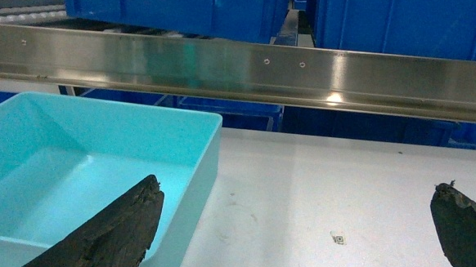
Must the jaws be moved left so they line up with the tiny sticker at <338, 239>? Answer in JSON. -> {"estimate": false}
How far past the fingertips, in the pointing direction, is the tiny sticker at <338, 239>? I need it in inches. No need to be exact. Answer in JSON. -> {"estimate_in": 8}
